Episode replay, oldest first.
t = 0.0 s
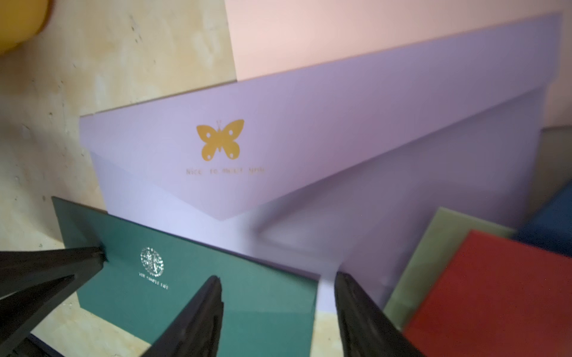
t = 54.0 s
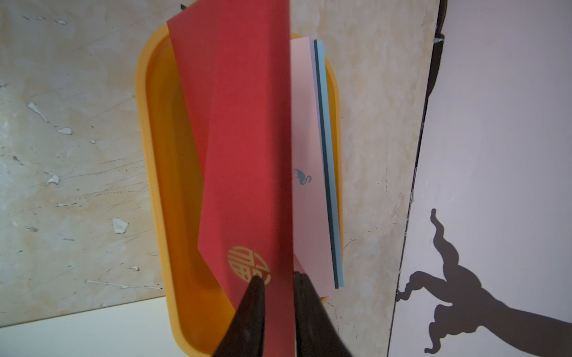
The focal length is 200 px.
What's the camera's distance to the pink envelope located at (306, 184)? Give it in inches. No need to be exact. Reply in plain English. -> I'd estimate 7 inches.
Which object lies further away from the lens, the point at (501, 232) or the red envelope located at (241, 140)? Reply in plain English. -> That's the point at (501, 232).
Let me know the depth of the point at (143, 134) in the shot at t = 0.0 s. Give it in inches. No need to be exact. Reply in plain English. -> Somewhere near 5 inches.
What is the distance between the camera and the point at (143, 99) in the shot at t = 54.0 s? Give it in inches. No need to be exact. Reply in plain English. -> 5 inches, roughly.
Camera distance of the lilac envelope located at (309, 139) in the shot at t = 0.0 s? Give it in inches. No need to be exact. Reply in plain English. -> About 3 inches from the camera.
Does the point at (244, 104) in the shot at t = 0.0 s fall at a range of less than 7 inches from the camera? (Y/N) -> Y
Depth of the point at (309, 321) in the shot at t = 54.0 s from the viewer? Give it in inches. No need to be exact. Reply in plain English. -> Estimated at 3 inches.
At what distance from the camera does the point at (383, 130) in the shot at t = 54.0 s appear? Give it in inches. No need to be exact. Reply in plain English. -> Roughly 13 inches from the viewpoint.
